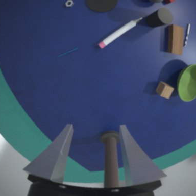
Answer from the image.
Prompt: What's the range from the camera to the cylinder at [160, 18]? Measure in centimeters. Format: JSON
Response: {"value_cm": 14.2}

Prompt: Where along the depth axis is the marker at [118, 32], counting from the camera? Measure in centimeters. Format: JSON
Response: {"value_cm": 22.2}

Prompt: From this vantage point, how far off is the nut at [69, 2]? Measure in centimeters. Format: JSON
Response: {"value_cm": 19.0}

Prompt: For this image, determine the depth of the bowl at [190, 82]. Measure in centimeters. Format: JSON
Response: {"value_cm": 27.0}

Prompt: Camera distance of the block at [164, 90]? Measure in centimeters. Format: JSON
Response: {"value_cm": 26.4}

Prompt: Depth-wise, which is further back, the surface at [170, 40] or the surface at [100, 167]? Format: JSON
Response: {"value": "surface at [100, 167]"}

